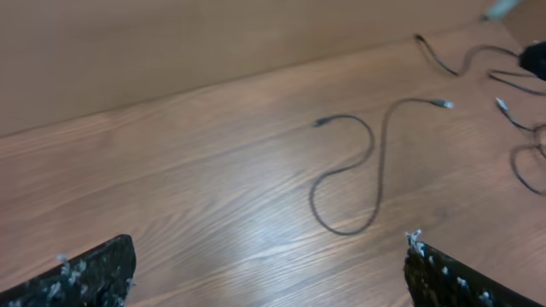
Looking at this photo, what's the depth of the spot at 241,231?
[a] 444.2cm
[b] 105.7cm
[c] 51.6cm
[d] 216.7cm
c
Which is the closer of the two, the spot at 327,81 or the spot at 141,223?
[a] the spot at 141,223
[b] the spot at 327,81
a
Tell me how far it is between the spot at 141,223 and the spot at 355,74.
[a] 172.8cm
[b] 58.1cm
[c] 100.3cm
b
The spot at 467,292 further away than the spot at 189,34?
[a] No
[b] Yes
a
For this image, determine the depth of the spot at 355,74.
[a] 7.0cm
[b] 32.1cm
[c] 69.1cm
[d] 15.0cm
c
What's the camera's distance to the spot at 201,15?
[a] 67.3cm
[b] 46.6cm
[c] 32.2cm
b
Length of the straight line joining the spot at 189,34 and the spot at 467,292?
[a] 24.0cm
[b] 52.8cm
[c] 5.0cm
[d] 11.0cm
b
